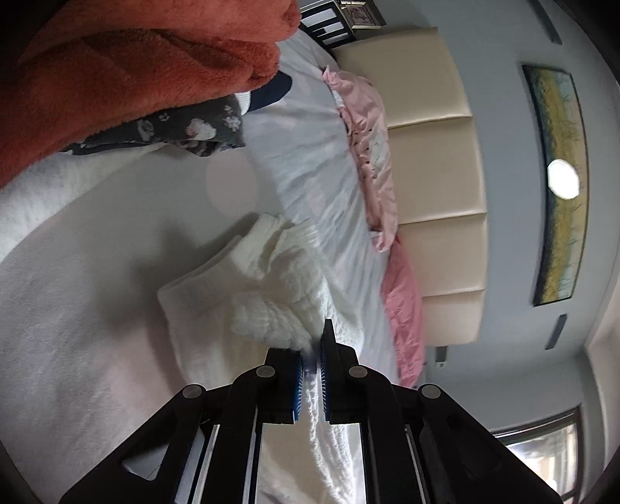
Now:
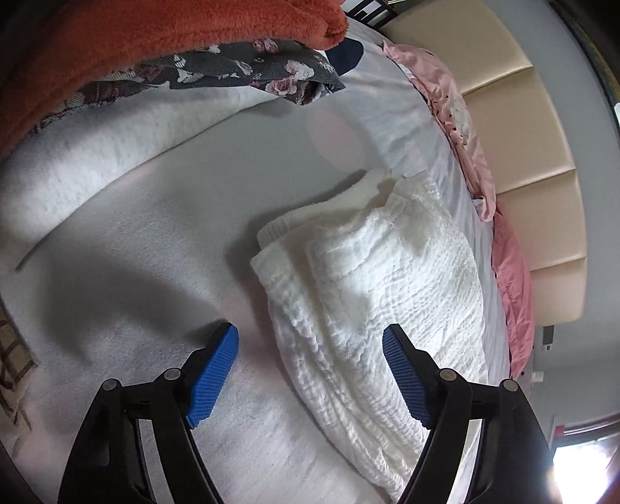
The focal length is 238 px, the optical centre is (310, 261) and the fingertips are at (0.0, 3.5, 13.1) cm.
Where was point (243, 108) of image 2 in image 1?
[147, 151]
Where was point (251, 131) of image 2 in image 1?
[150, 177]
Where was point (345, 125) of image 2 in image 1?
[246, 165]
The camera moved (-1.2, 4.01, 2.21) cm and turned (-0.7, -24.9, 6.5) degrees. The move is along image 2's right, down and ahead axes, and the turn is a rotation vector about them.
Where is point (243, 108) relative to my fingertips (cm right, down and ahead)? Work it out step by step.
Same point in image 1: (147, 151)
Lens distortion: too large to triangulate
Depth ≈ 13.6 cm
Right of the camera ≈ -4.6 cm
Down from the camera ≈ -10.6 cm
From the fingertips = (right, down, depth) − fingertips = (-4.6, -10.6, 13.6) − (0.0, 3.5, 13.1) = (-4.6, -14.1, 0.5) cm
Would closing now pinch that exact spot? no
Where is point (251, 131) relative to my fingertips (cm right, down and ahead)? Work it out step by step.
Same point in image 1: (150, 177)
Lens distortion: too large to triangulate
Depth ≈ 14.5 cm
Right of the camera ≈ -4.1 cm
Down from the camera ≈ -9.1 cm
From the fingertips = (right, down, depth) − fingertips = (-4.1, -9.1, 14.5) − (0.0, 3.5, 13.1) = (-4.1, -12.6, 1.4) cm
Would closing now pinch that exact spot? no
